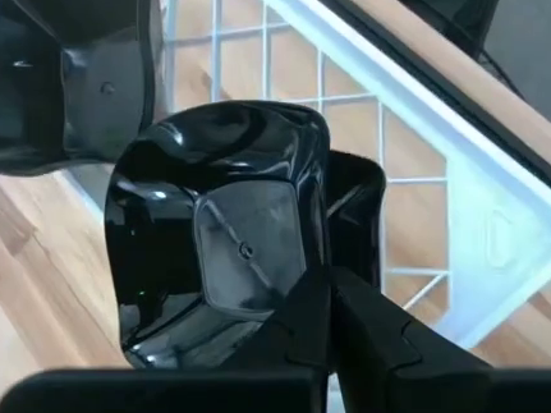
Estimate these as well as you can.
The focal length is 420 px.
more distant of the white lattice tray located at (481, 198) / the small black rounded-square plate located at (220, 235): The white lattice tray.
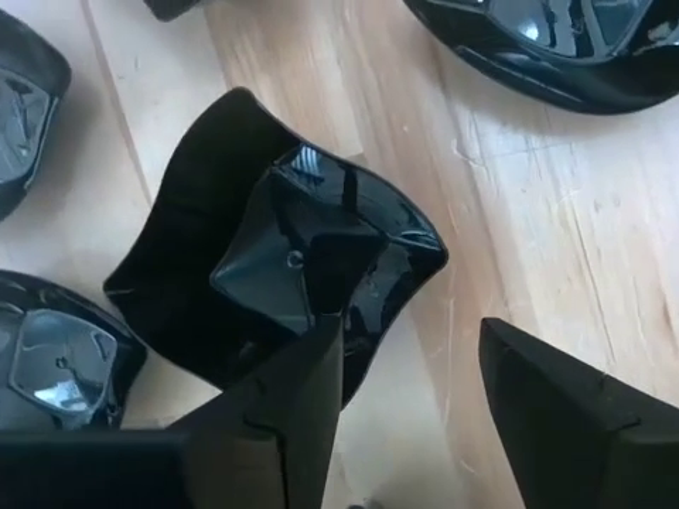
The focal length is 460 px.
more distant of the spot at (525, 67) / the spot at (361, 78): The spot at (361, 78).
